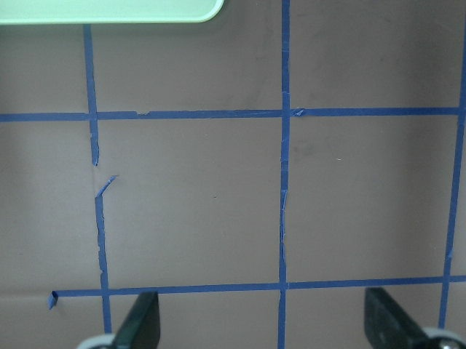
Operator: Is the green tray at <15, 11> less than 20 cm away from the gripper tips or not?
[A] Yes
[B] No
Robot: B
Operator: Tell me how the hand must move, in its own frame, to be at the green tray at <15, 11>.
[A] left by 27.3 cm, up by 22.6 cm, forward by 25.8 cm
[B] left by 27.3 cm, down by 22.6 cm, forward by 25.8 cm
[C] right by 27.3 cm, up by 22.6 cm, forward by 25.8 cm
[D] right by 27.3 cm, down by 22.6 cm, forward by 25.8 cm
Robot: A
